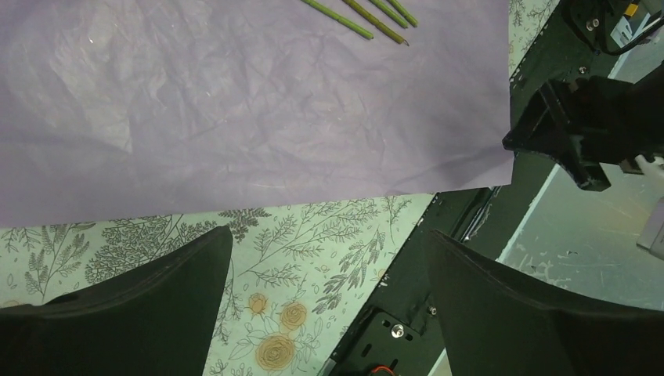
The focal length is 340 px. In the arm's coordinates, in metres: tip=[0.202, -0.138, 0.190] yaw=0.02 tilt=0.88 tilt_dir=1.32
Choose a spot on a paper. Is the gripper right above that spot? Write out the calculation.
Paper: pixel (189, 106)
Spot straight below the gripper: (273, 204)
Gap right in the image ≈ -0.073 m
Gap up in the image ≈ 0.087 m
Image right, in the arm's axes = (cos(yaw), sin(yaw)) = (cos(0.02), sin(0.02)) = (1.000, 0.020)
Image up, in the arm's axes = (-sin(yaw), cos(yaw)) = (-0.020, 1.000)
Move = gap right * image right + gap up * image up = -0.073 * (1.000, 0.020) + 0.087 * (-0.020, 1.000) = (-0.075, 0.086) m
New position = tip + move = (0.202, -0.138) + (-0.075, 0.086) = (0.127, -0.052) m
Length of the move = sqrt((-0.075)^2 + 0.086^2) = 0.114 m
Lined up (within 0.02 m)? 0.114 >= 0.02, so no
